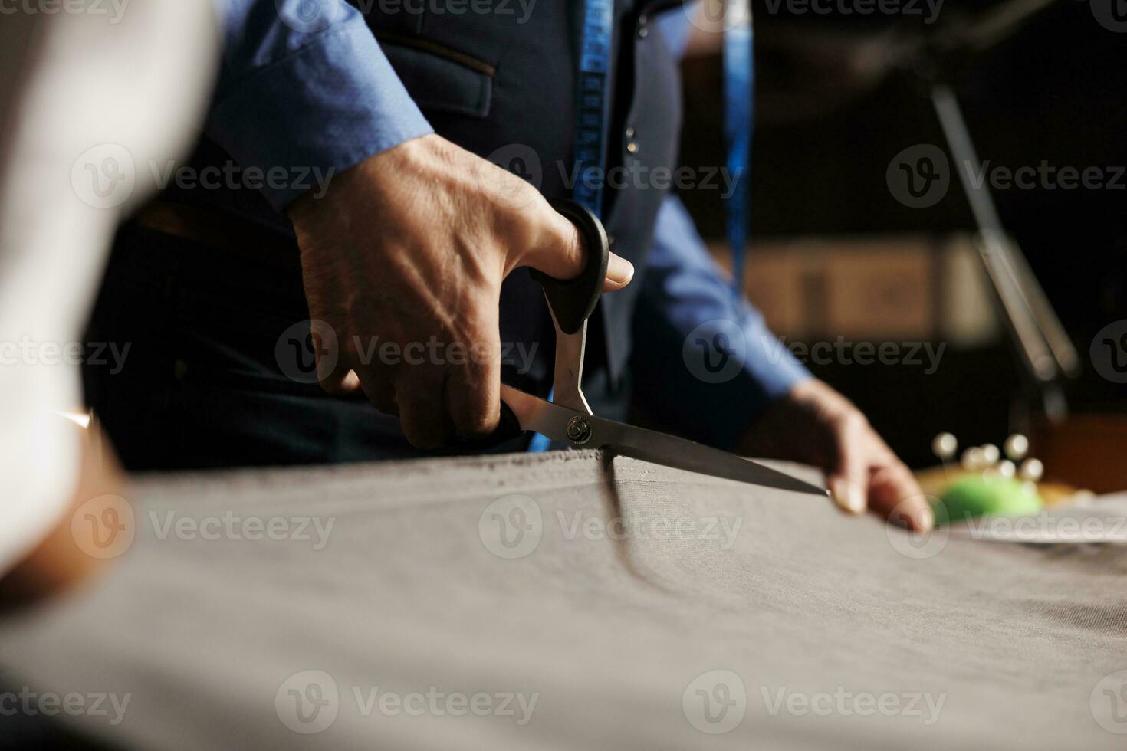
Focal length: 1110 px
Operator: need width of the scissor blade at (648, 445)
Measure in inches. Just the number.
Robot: 0.6
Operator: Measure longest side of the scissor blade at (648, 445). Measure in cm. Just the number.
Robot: 17.9
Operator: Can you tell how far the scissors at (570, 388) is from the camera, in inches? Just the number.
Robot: 23.7
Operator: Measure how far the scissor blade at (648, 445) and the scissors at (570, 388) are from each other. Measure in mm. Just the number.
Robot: 54
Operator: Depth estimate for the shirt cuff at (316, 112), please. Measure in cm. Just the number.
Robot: 54.0
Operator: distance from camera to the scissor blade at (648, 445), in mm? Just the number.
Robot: 583
